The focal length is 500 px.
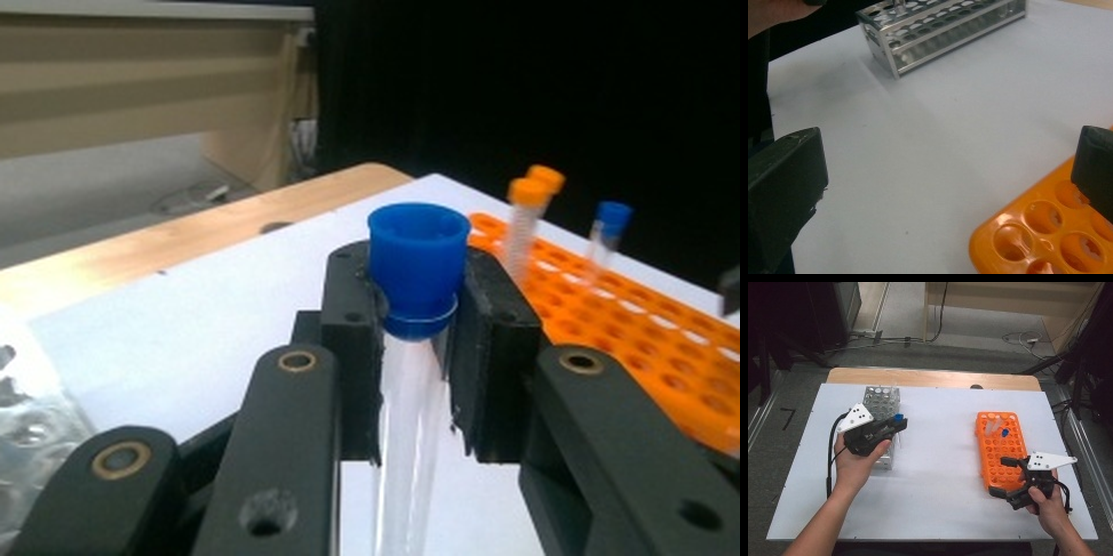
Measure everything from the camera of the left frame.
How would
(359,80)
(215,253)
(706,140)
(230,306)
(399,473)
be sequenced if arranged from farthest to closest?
1. (359,80)
2. (706,140)
3. (215,253)
4. (230,306)
5. (399,473)

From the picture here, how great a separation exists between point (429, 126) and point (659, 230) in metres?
0.651

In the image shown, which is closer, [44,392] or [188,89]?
[44,392]

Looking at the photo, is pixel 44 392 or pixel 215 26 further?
pixel 215 26

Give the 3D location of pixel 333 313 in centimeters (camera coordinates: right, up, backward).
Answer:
(-0.6, -0.6, -8.1)

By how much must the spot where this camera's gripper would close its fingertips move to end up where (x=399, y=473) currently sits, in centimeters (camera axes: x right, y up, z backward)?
(-0.1, -3.8, 0.9)

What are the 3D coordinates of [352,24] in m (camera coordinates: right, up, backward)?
(-0.049, 0.697, -1.374)

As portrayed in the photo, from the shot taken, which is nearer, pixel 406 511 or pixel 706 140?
pixel 406 511

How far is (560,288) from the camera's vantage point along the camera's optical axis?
383mm

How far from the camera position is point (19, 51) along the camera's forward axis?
1211mm

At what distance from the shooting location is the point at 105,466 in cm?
5.6

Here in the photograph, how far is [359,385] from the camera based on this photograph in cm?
8.1

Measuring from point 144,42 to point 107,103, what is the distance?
0.203 meters

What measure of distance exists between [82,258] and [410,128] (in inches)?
45.79

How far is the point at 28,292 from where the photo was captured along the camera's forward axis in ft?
1.258

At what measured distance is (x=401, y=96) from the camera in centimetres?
144.6

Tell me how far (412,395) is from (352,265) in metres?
0.028

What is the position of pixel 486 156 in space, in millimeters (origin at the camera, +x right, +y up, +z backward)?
(299, 312, -1298)

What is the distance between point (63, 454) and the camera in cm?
17.6

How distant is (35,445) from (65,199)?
6.394 feet

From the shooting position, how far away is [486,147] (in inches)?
50.79

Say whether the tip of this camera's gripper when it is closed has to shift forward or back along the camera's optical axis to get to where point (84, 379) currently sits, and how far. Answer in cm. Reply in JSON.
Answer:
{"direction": "forward", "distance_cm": 18.4}

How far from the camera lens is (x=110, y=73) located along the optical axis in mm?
1389

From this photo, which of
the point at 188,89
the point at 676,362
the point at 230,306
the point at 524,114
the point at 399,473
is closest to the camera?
the point at 399,473

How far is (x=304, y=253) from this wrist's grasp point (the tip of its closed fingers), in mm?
350

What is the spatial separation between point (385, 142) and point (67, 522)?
1577 millimetres

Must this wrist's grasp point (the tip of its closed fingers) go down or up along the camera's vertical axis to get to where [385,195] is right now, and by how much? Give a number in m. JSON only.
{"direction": "up", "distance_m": 0.098}
